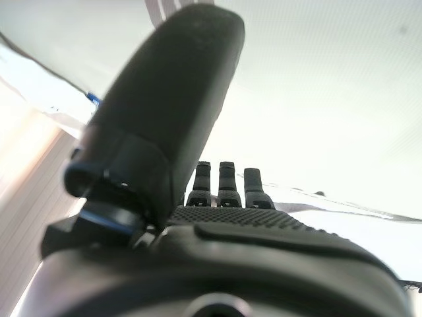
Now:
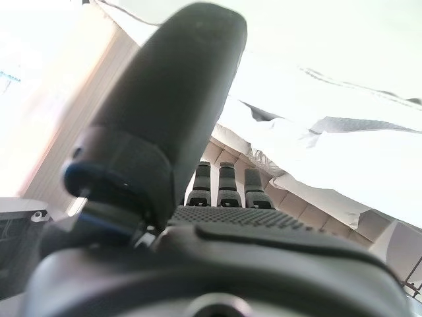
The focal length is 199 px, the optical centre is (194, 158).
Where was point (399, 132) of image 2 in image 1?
[314, 209]
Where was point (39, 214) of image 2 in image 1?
out of view
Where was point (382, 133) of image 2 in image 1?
[304, 210]
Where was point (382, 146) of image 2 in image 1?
[307, 220]
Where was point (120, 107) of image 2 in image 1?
on the gripper
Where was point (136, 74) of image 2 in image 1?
on the gripper
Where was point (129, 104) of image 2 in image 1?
on the gripper
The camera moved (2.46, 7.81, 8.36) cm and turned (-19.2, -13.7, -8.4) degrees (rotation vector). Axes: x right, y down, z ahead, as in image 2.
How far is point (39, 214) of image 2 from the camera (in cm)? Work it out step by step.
Same point in image 1: out of view, so can't triangulate
Estimated depth ≈ 229.9 cm
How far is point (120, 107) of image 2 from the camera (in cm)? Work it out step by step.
Same point in image 1: it moves with the camera, so can't triangulate
Estimated depth ≈ 4.8 cm
